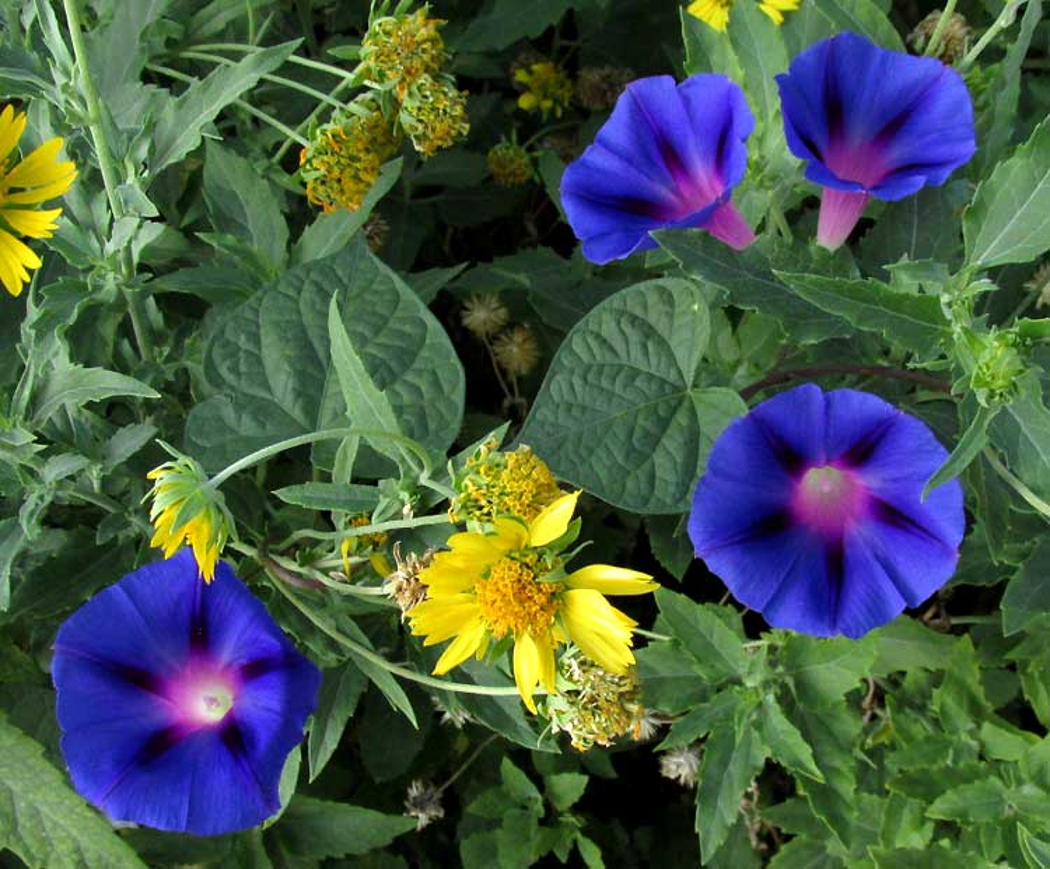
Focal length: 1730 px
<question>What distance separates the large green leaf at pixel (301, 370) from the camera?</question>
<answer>0.410 meters</answer>
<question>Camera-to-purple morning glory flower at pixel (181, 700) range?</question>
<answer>0.378 meters</answer>
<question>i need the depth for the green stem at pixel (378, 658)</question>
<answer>0.368 meters</answer>
